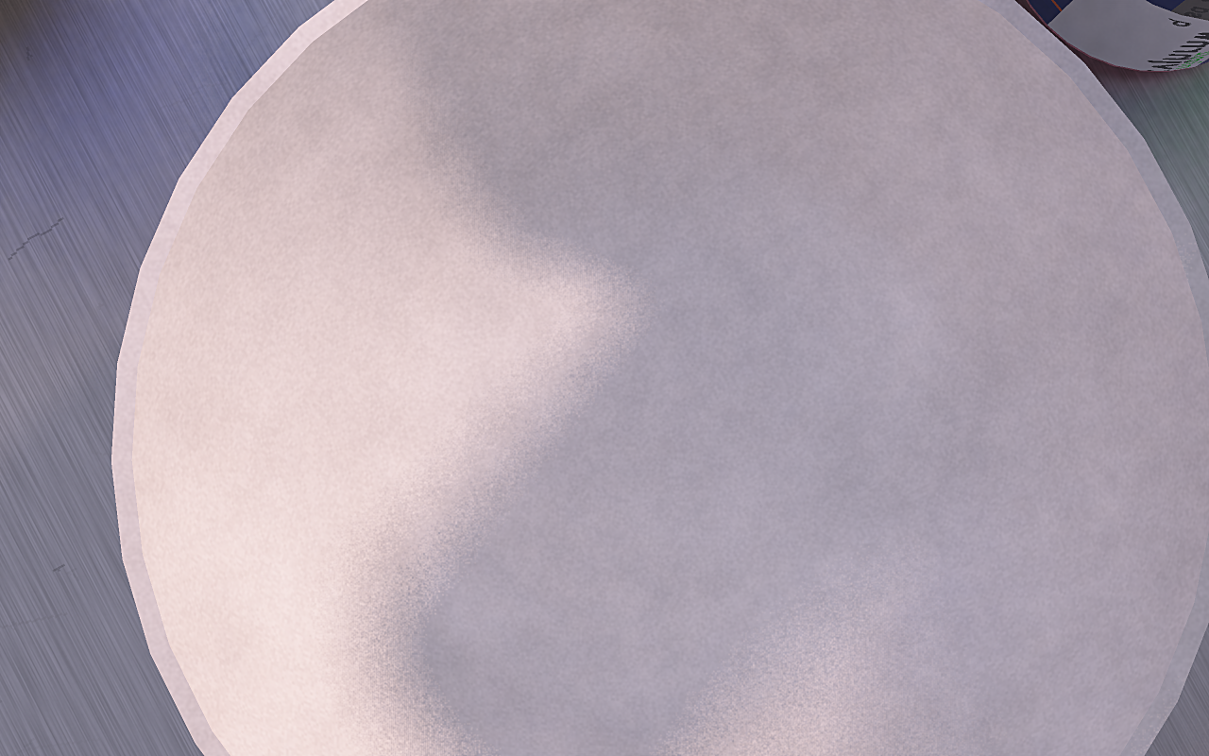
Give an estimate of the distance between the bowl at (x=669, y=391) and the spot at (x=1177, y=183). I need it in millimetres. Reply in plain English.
The 3D distance between the bowl at (x=669, y=391) and the spot at (x=1177, y=183) comes to 99 millimeters.

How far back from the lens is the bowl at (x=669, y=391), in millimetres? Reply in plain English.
The bowl at (x=669, y=391) is at a depth of 272 millimeters.

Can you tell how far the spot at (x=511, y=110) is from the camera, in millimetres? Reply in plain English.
The spot at (x=511, y=110) appears at a camera distance of 259 millimeters.

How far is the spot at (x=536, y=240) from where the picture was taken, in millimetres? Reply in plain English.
The range from the camera to the spot at (x=536, y=240) is 272 millimeters.

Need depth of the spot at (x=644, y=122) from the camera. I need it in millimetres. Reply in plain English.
The photo places the spot at (x=644, y=122) at a depth of 265 millimeters.

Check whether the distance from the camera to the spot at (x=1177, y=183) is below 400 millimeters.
yes

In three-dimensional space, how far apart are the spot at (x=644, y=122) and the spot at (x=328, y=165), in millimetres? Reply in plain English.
Taking depth into account, the spot at (x=644, y=122) and the spot at (x=328, y=165) are 55 millimeters apart.

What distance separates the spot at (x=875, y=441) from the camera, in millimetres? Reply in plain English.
Seen from the camera, the spot at (x=875, y=441) lies at a depth of 271 millimeters.

